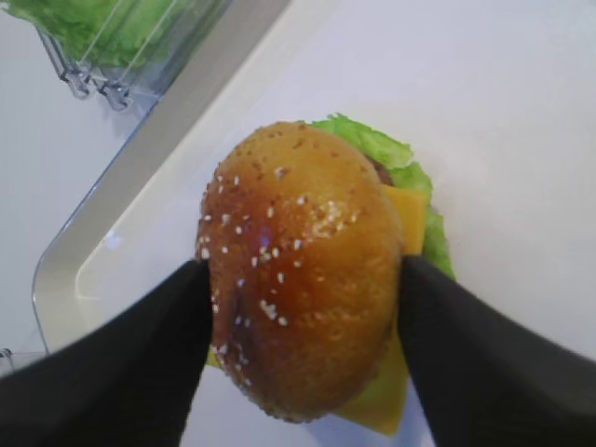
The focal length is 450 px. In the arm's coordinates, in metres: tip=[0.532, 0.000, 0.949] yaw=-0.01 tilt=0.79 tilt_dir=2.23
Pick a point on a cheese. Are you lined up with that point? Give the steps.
Cheese: at (387, 391)
Where the gripper would land if it went straight down: (302, 307)
Gap right in the image ≈ 0.006 m
Gap up in the image ≈ -0.027 m
Image right, in the arm's axes = (cos(yaw), sin(yaw)) = (cos(-0.01), sin(-0.01)) = (1.000, -0.010)
Image up, in the arm's axes = (-sin(yaw), cos(yaw)) = (0.010, 1.000)
Move = gap right × image right + gap up × image up = 0.006 × (1.000, -0.010) + (-0.027) × (0.010, 1.000) = (0.006, -0.027) m
Target = tip + move = (0.532, 0.000) + (0.006, -0.027) = (0.538, -0.027) m
Distance to move = √(0.006² + (-0.027)²) = 0.028 m
Lined up (within 0.02 m)? 0.028 ≥ 0.02, so no
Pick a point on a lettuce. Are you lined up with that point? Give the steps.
Lettuce: at (397, 159)
Where the gripper would land if it went straight down: (302, 307)
Gap right in the image ≈ 0.009 m
Gap up in the image ≈ 0.053 m
Image right, in the arm's axes = (cos(yaw), sin(yaw)) = (cos(-0.01), sin(-0.01)) = (1.000, -0.010)
Image up, in the arm's axes = (-sin(yaw), cos(yaw)) = (0.010, 1.000)
Move = gap right × image right + gap up × image up = 0.009 × (1.000, -0.010) + 0.053 × (0.010, 1.000) = (0.010, 0.053) m
Target = tip + move = (0.532, 0.000) + (0.010, 0.053) = (0.542, 0.053) m
Distance to move = √(0.010² + 0.053²) = 0.054 m
Lined up (within 0.02 m)? 0.054 ≥ 0.02, so no
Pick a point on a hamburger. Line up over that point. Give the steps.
Hamburger: at (301, 270)
Where the gripper would land if it went straight down: (302, 307)
Gap right in the image ≈ 0.008 m
Gap up in the image ≈ 0.008 m
Image right, in the arm's axes = (cos(yaw), sin(yaw)) = (cos(-0.01), sin(-0.01)) = (1.000, -0.010)
Image up, in the arm's axes = (-sin(yaw), cos(yaw)) = (0.010, 1.000)
Move = gap right × image right + gap up × image up = 0.008 × (1.000, -0.010) + 0.008 × (0.010, 1.000) = (0.008, 0.008) m
Target = tip + move = (0.532, 0.000) + (0.008, 0.008) = (0.540, 0.008) m
Distance to move = √(0.008² + 0.008²) = 0.011 m
Lined up already (within 0.02 m)? 0.011 < 0.02, so yes
